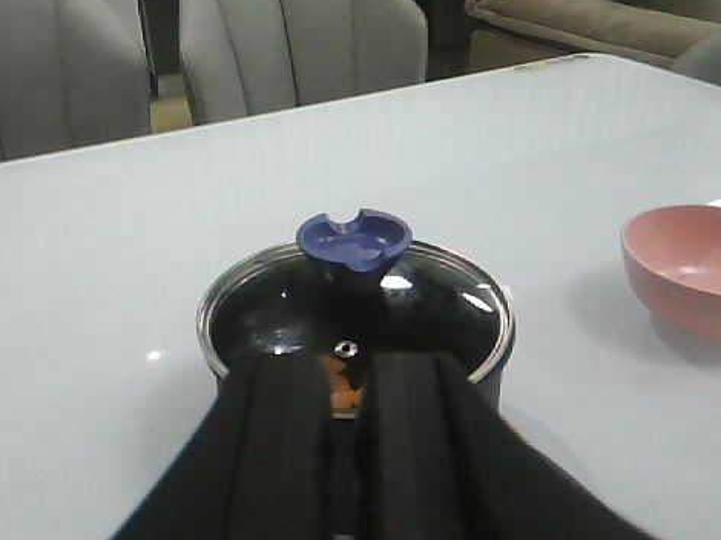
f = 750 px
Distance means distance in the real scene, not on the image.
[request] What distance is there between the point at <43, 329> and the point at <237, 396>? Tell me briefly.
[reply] It comes to 51.5 cm.
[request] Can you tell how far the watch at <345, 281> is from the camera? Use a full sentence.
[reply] I'd need a view that shows the watch, and this one doesn't.
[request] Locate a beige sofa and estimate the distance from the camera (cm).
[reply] <588, 0>, 175.6 cm
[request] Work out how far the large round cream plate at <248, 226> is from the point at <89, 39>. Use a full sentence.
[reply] I'd need a view that shows the large round cream plate, and this one doesn't.
